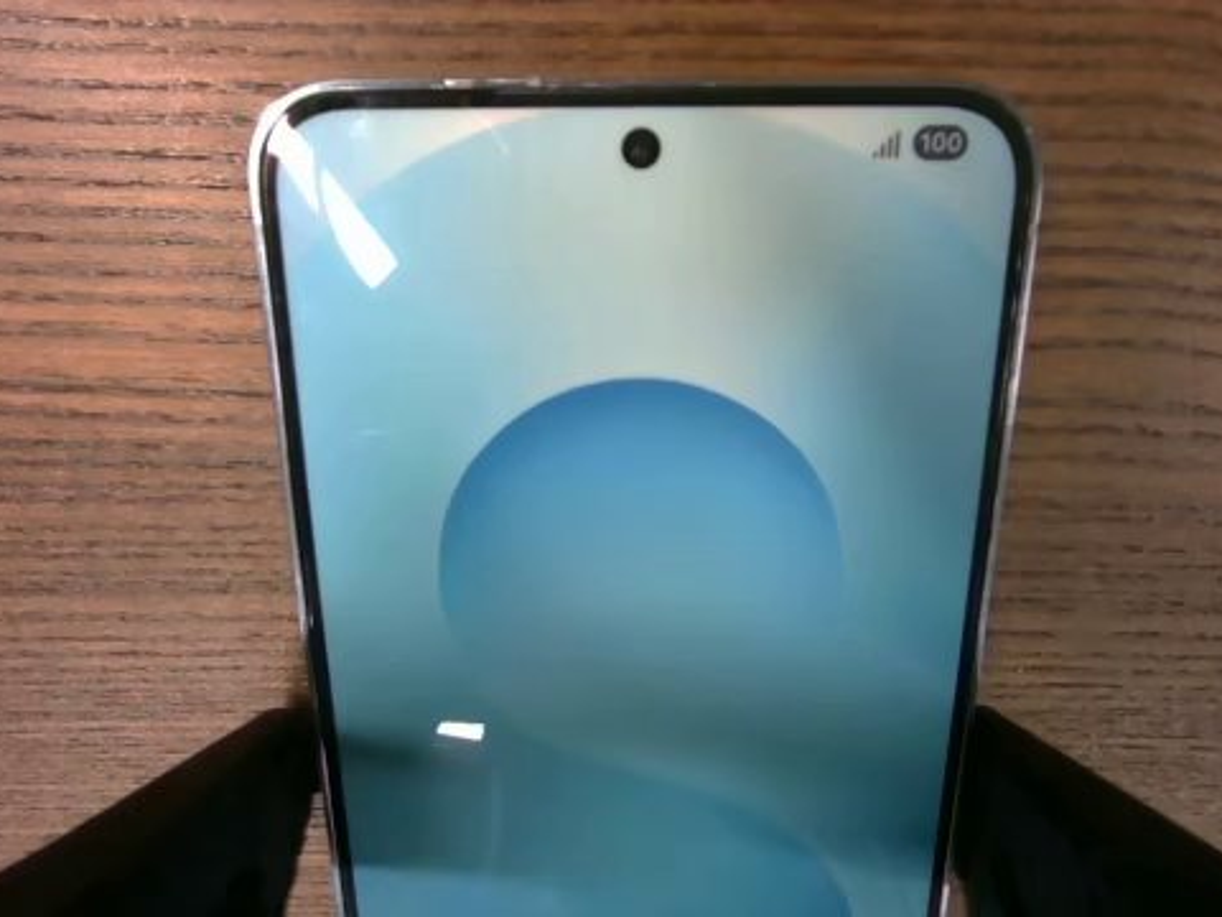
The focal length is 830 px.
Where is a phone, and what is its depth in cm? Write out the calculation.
Pixel: (647, 296)
Endpoints: (288, 499), (999, 499)
Span in pixels = 999 − 288 = 711 px
Actual span ≈ 7.1 cm
Distance from the camera = focal length × actual span / span in pixels = 830 × 7.1 / 711 = 8.3 cm
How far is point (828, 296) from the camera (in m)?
0.08
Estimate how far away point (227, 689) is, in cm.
9.7
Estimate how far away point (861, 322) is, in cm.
7.7
